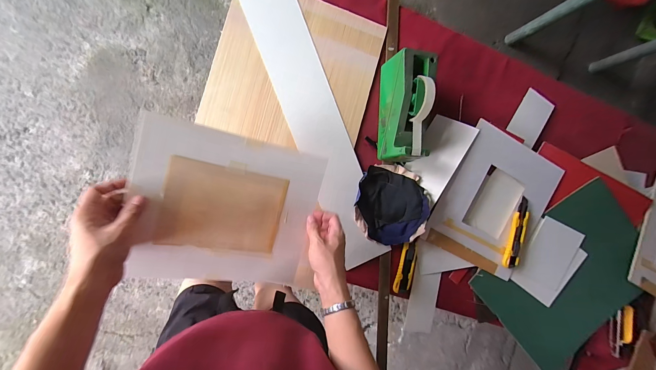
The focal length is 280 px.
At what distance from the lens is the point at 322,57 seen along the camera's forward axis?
22.57 inches

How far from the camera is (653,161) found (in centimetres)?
72.1

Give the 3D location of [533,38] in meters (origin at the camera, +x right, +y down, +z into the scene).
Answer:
(1.235, -0.881, 1.674)

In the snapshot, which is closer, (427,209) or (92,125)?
(427,209)

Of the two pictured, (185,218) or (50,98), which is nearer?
(185,218)

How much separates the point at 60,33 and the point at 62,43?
1.71 inches

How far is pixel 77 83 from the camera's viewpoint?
3.740ft

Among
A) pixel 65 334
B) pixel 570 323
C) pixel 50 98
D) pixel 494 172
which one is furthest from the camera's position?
pixel 50 98

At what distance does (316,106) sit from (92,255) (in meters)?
0.43

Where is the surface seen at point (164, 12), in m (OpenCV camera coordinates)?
(-0.702, -0.739, 1.197)

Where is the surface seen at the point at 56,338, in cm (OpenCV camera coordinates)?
(-28.4, 16.0, 29.1)

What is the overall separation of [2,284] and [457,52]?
6.034 ft

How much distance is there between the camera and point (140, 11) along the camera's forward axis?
3.860ft

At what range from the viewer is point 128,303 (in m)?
1.19

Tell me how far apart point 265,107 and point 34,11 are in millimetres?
1301

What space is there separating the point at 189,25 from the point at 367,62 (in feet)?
3.43

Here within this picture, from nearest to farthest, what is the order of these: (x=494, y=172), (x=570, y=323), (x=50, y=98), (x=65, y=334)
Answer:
(x=65, y=334)
(x=494, y=172)
(x=570, y=323)
(x=50, y=98)

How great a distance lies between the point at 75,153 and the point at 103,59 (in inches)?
15.85

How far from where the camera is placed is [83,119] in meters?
1.15

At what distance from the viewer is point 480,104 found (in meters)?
0.62

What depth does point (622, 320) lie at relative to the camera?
2.347ft

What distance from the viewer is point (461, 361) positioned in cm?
152.2
